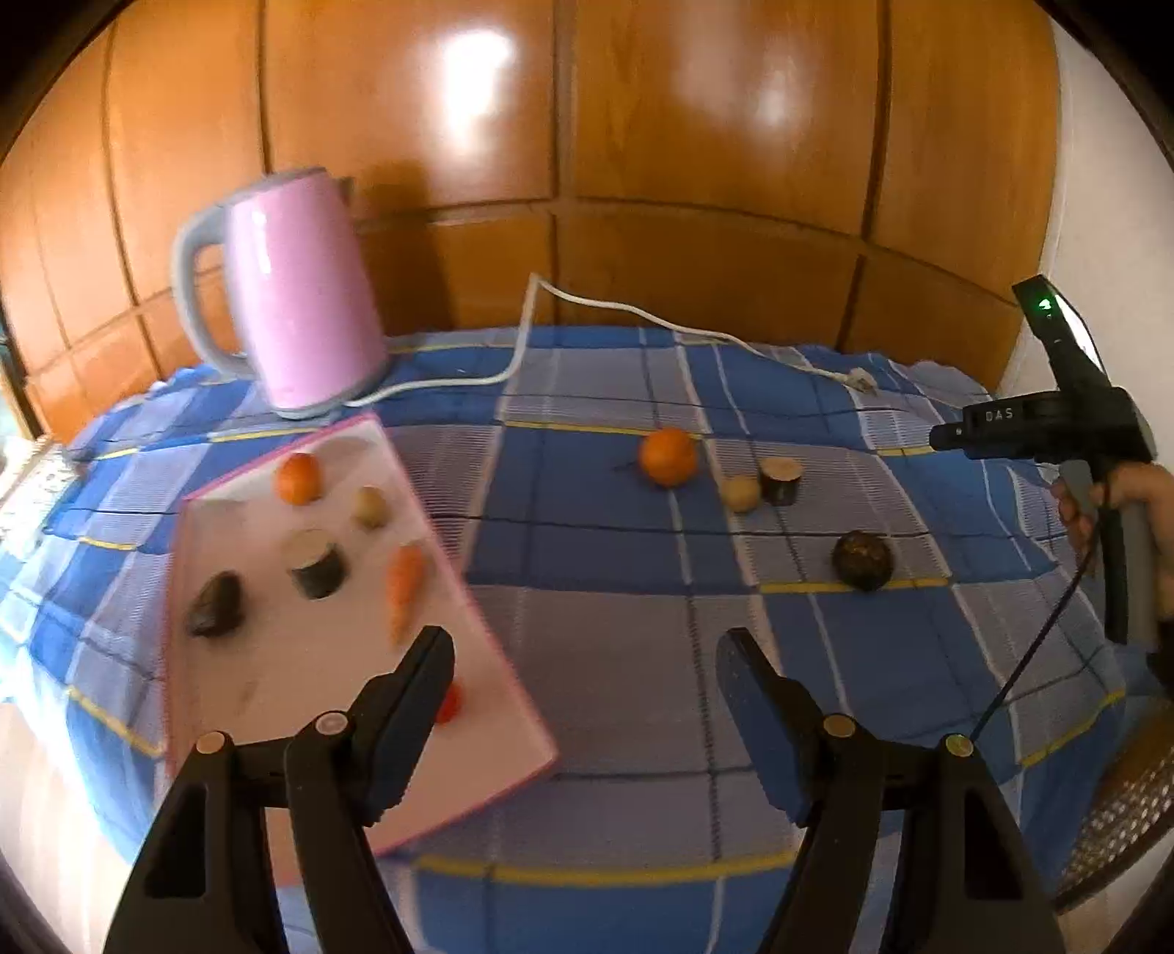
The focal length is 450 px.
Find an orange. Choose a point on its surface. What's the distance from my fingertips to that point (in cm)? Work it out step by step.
Where the fingertips would meet: pixel (582, 628), depth: about 13.1 cm
Orange: pixel (666, 452), depth: about 29.8 cm
Forward = object depth - fingertip depth = 29.8 - 13.1 = 16.7 cm
Right of the fingertips: about 5.6 cm
Down from the fingertips: about -7.4 cm
Straight-line distance = sqrt(forward^2 + right^2 + down^2) = sqrt(16.7^2 + 5.6^2 + (-7.4)^2) = 19.1 cm
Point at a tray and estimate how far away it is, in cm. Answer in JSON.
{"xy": [299, 657], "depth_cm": 20.3}
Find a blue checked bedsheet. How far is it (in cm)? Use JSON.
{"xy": [609, 584], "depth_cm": 25.4}
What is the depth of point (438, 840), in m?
0.15
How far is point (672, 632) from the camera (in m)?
0.23
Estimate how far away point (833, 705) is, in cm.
19.3
